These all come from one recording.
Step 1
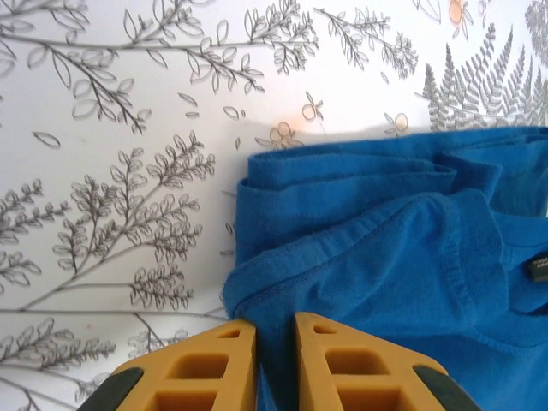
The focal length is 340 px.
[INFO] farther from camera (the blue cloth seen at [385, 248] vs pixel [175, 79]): The blue cloth seen at [385, 248].
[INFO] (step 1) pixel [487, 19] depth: 18 cm.
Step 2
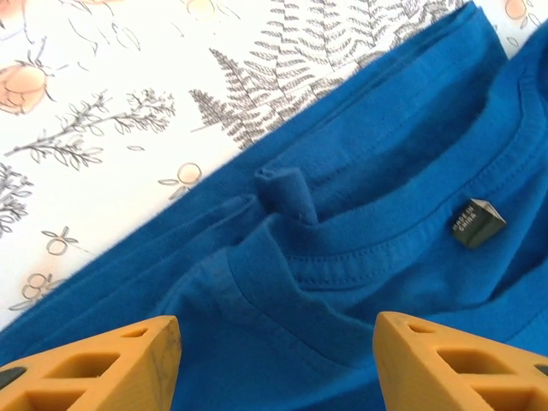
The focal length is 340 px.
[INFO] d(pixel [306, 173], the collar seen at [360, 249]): 4 cm.
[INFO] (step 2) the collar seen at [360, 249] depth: 11 cm.
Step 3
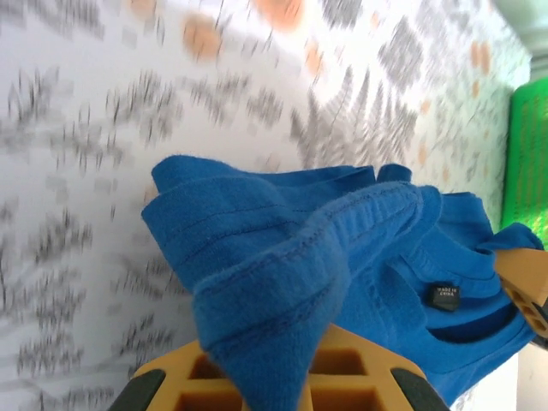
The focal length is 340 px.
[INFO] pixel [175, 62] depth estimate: 14 cm.
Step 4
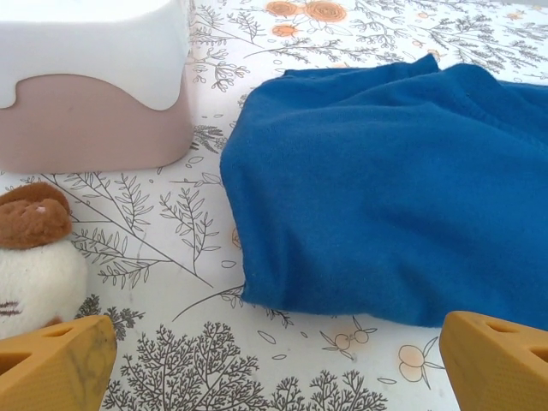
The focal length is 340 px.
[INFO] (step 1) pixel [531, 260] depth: 19 cm.
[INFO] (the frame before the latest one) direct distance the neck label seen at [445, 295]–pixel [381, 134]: 12 cm.
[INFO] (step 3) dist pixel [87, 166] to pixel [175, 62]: 5 cm.
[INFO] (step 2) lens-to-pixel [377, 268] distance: 11 cm.
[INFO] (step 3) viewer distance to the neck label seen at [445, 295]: 18 cm.
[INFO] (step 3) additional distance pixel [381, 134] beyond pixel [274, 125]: 7 cm.
